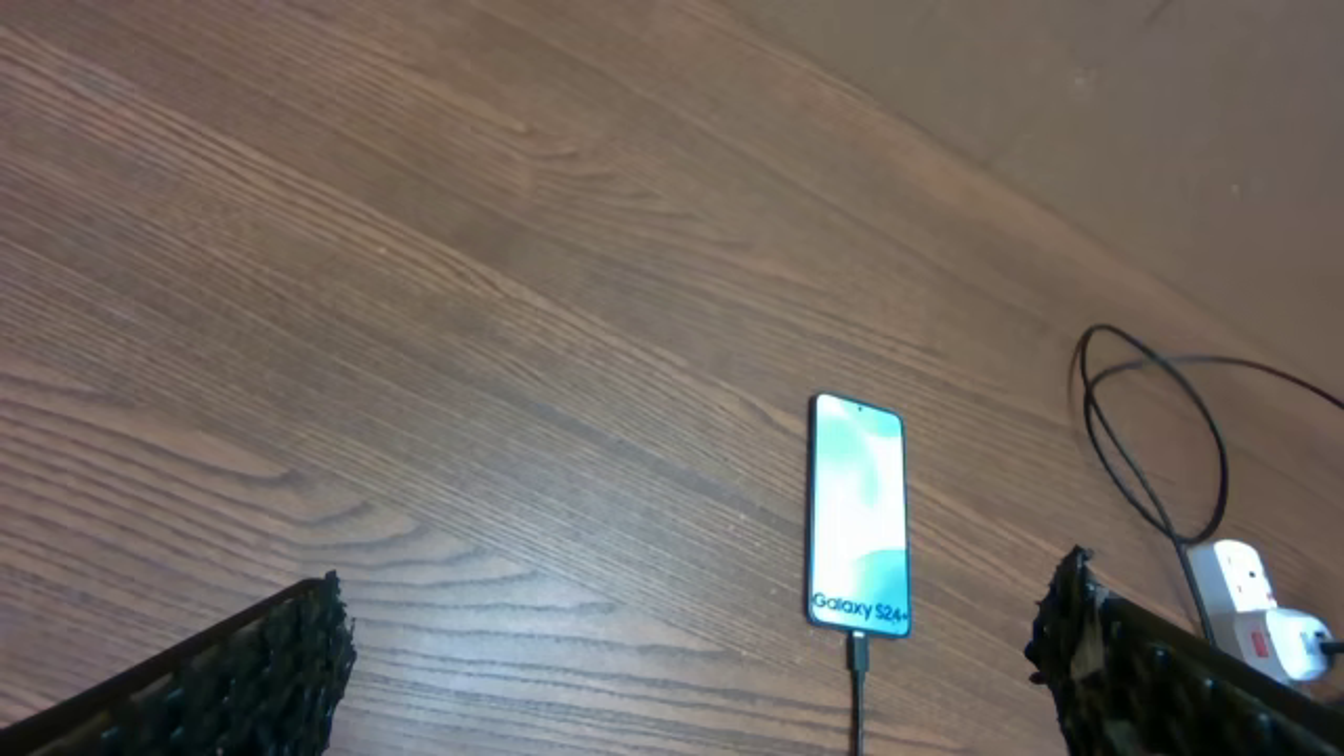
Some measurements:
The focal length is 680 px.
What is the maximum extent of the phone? 153 mm.
